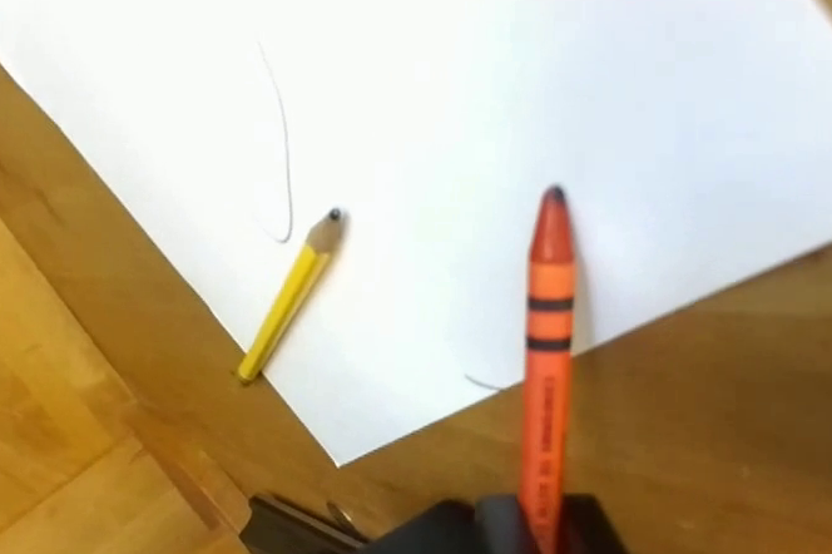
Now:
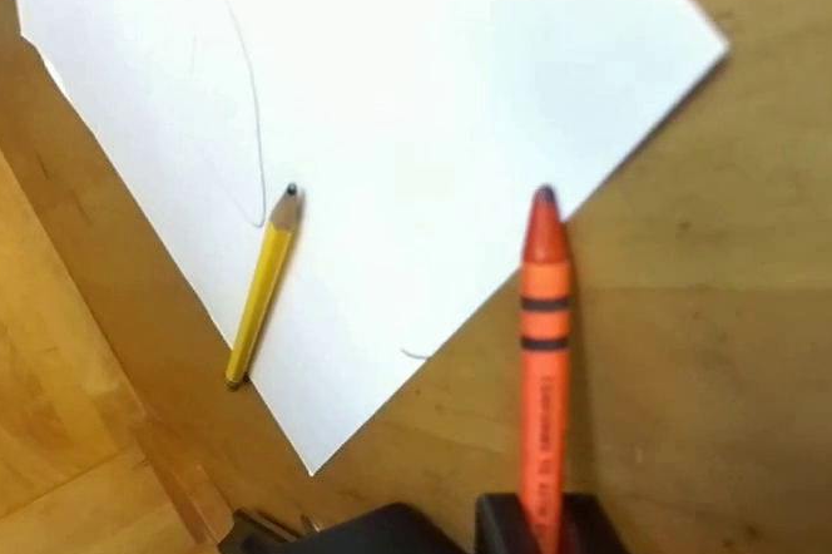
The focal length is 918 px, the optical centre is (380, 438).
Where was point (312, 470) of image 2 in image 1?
[340, 462]
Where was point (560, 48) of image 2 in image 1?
[661, 73]
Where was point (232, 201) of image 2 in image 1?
[237, 208]
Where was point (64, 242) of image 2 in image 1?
[30, 238]
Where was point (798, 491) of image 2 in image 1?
out of view
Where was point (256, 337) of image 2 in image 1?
[276, 343]
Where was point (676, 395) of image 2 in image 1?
[795, 416]
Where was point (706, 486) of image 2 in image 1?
[828, 502]
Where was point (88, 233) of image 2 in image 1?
[59, 231]
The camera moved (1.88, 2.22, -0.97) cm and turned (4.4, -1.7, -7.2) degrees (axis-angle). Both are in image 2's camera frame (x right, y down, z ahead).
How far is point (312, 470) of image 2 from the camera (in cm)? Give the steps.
In image 1: (340, 462)
Lens distortion: small
With the camera's turn undone = (340, 462) rotated by (-4.4, 1.7, 7.2) degrees = (360, 529)
Disparity in y = 529 − 470 = 59 px
Pixels from centre = 529 − 438 = 91 px
Depth = (focal length × move down − pixels from centre × move ahead) / disparity = (918 × 2.22 − 91 × (-0.97)) / 59 = (2037.96 − (-88.27)) / 59 = 2126.23 / 59 = 36.0 cm
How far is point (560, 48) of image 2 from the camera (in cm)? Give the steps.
In image 1: (661, 73)
Lens distortion: small
With the camera's turn undone = (661, 73) rotated by (-4.4, 1.7, 7.2) degrees = (722, 188)
Disparity in x = 722 − 560 = 162 px
Pixels from centre = 722 − 380 = 342 px
Depth = (focal length × move right − pixels from centre × move ahead) / disparity = (918 × 1.88 − 342 × (-0.97)) / 162 = (1725.84 − (-331.74)) / 162 = 2057.58 / 162 = 12.7 cm
